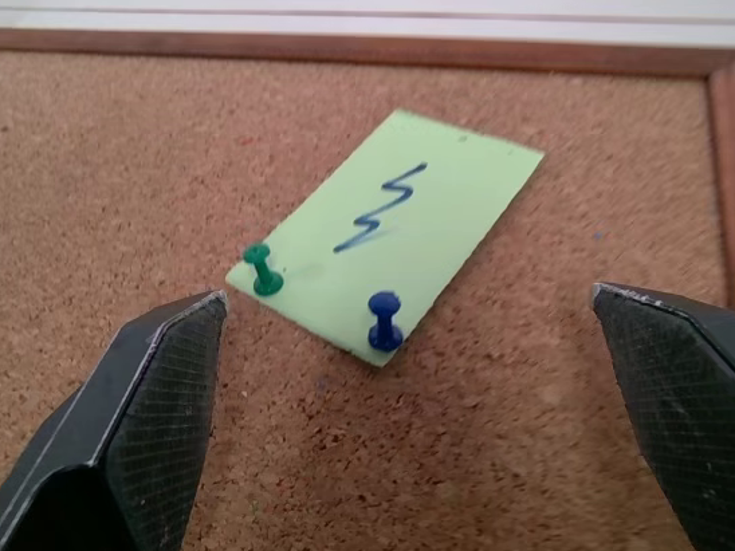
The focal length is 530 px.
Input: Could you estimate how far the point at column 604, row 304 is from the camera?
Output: roughly 10.1 cm
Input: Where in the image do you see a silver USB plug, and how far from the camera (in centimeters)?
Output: no silver USB plug in view
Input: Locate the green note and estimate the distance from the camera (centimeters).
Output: column 390, row 237, 14.1 cm
